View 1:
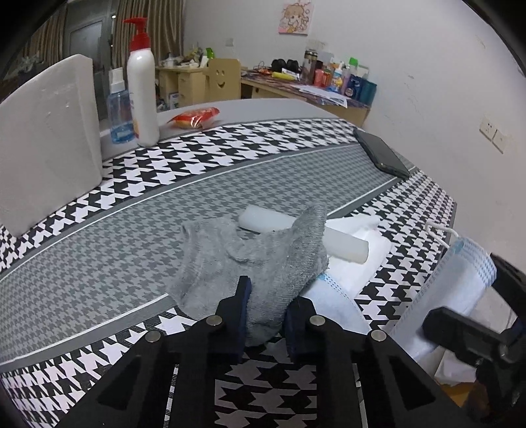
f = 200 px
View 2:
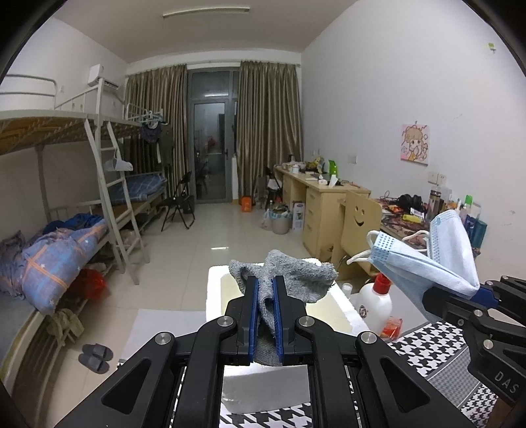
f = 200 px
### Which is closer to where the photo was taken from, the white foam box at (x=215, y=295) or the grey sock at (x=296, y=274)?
the grey sock

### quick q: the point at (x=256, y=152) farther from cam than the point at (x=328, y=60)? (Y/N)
Y

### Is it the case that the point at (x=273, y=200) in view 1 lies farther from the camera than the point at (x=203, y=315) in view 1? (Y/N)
Y

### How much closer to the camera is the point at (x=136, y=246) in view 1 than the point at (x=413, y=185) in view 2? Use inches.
42.4in

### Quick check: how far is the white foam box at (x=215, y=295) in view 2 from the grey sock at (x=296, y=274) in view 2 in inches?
5.4in

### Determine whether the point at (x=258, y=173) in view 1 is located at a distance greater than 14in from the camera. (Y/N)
N

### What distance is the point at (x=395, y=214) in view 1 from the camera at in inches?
8.3in

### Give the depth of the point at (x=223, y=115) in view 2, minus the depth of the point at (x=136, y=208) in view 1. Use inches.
120.4in

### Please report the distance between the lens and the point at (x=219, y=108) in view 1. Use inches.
14.3in

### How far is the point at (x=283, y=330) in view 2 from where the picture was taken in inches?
3.0in

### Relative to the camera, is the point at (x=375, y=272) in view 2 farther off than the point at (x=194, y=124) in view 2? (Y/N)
N

